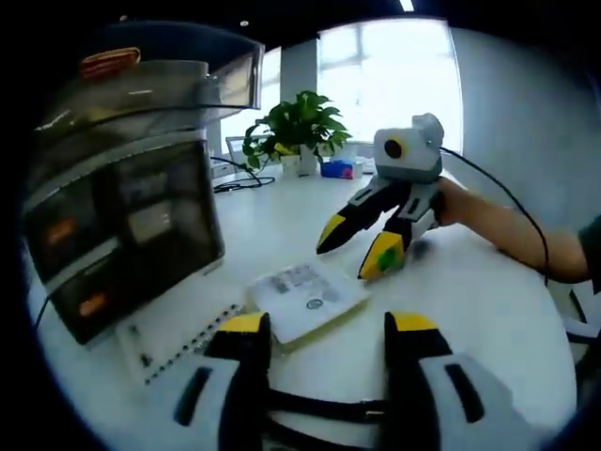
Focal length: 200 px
From the lens, the point at 275,125 is about 685 mm away.
Of the point at 297,308 and the point at 331,226, the lower depth value goes to the point at 297,308.
Out of the point at 375,270 and the point at 457,231, closest to the camera is the point at 375,270.
The point at 161,230 appears at a camera distance of 139 mm.
distance from the point at 375,270 to the point at 331,226 is roughly 75 mm
From the look of it, the point at 364,272 is 157 mm from the camera.
The real-world distance between the point at 457,231 and the point at 275,125 is approximately 711 mm.
The point at 364,272 lies at a distance from the point at 161,230 of about 186 mm.
